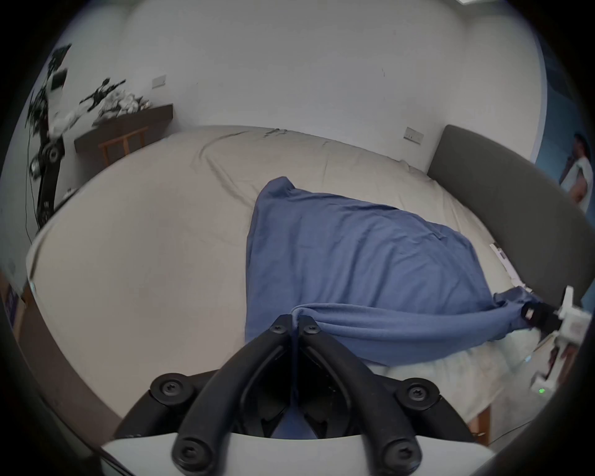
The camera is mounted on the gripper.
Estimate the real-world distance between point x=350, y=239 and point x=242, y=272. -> Around 206 mm.
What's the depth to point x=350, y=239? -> Maybe 332 mm.
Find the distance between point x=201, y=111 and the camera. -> Approximately 1022 mm.
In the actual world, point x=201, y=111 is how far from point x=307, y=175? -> About 1226 mm, straight-line.
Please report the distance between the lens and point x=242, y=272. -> Roughly 248 mm from the viewpoint.
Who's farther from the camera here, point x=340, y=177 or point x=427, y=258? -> Point x=340, y=177 is farther.
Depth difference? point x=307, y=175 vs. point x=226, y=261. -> 289 mm farther.
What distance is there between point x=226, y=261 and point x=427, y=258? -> I get 407 mm.
